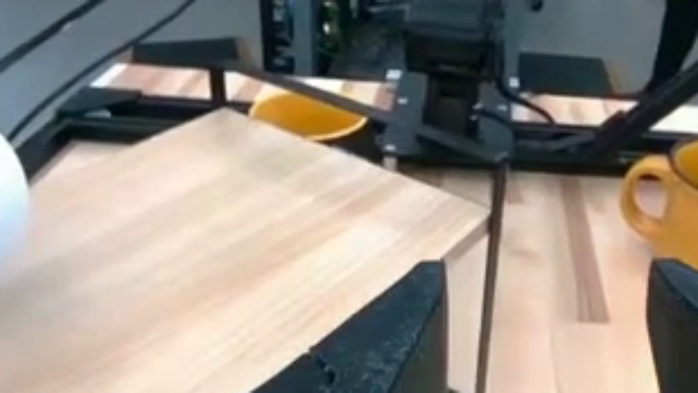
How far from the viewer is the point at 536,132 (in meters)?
0.735

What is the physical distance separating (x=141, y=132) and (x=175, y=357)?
487mm

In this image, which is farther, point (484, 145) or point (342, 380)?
point (484, 145)

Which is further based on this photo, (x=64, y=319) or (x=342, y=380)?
(x=64, y=319)

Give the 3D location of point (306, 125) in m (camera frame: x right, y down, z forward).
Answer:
(-0.034, -0.062, 0.651)

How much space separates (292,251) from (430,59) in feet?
1.102

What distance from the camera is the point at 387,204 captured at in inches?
15.42

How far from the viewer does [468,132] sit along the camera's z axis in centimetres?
66.9

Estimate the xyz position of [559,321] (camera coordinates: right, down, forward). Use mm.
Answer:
(155, 93, 524)

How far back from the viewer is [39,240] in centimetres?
36.3

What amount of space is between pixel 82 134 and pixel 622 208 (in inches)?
20.27

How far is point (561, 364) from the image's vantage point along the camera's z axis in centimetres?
48.6

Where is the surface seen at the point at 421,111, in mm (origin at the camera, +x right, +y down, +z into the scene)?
(67, -76, 657)

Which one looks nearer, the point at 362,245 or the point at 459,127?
the point at 362,245

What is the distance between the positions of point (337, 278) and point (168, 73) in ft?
2.006

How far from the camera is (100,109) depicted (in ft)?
2.585

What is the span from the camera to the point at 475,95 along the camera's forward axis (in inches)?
25.43

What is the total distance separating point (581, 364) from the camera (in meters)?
0.486

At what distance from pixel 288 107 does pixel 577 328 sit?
0.303 m

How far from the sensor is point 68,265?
34.7cm

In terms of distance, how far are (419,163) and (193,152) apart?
1.022 ft

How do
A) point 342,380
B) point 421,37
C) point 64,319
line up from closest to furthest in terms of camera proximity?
1. point 342,380
2. point 64,319
3. point 421,37

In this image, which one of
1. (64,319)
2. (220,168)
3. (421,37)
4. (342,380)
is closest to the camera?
(342,380)
